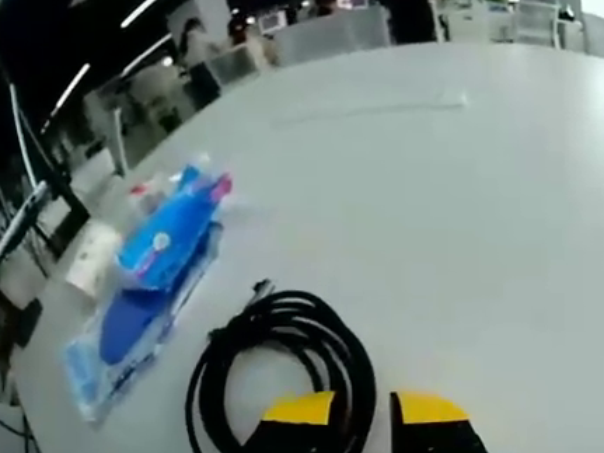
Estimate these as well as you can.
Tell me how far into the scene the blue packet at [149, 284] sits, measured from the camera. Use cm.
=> ~21.9 centimeters.
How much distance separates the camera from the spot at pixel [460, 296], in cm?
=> ~14.5 centimeters.
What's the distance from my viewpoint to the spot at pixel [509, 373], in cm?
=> ~10.3 centimeters.
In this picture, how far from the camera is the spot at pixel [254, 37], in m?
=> ~2.232 meters.
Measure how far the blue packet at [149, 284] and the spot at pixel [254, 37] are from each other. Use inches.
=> ~105.2 inches.
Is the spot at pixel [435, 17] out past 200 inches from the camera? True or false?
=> False.
